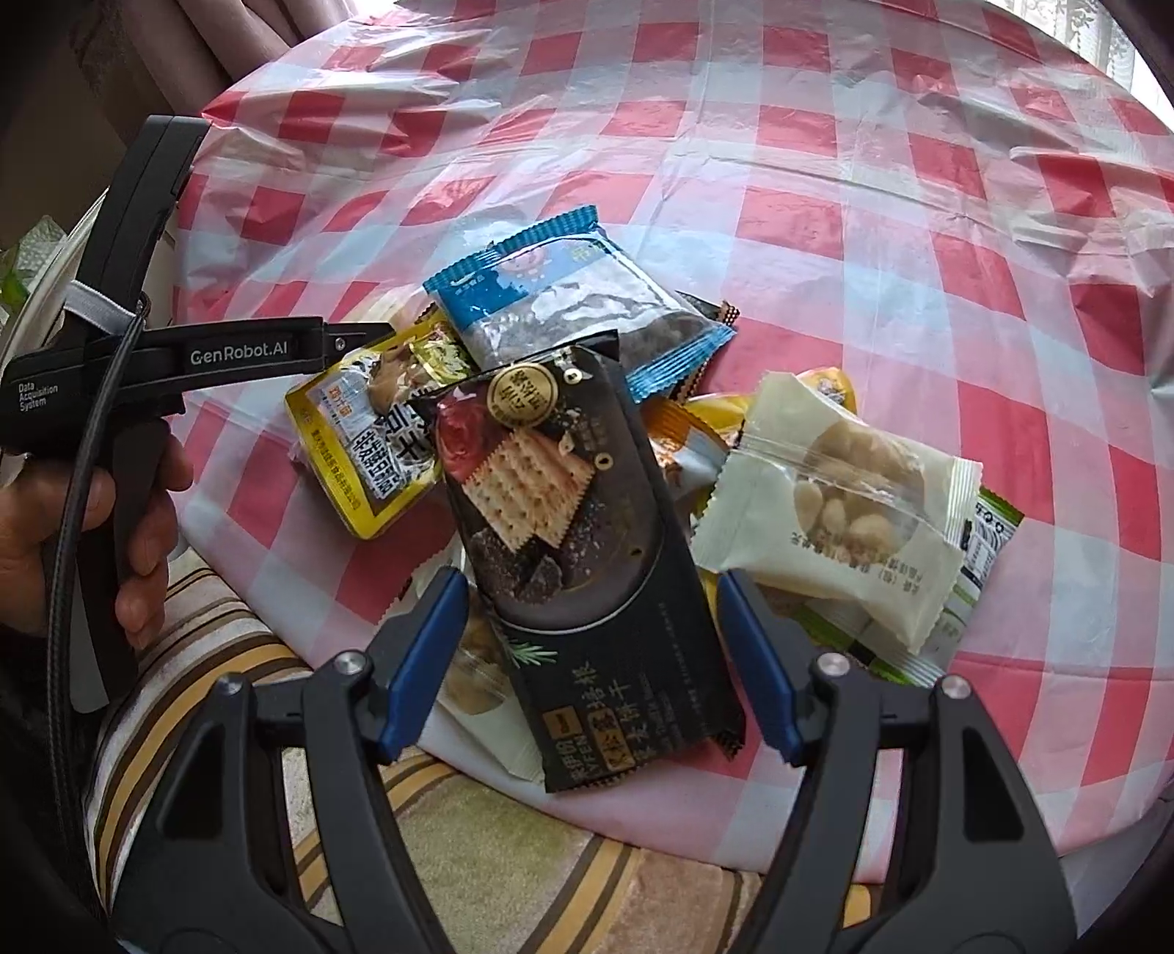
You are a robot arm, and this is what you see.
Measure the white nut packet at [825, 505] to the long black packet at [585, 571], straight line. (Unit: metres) About 0.068 metres apart.
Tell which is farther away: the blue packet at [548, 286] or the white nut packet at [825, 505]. The blue packet is further away.
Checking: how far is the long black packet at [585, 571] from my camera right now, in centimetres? Estimated at 11.0 centimetres.
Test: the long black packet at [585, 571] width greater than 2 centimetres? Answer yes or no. Yes.
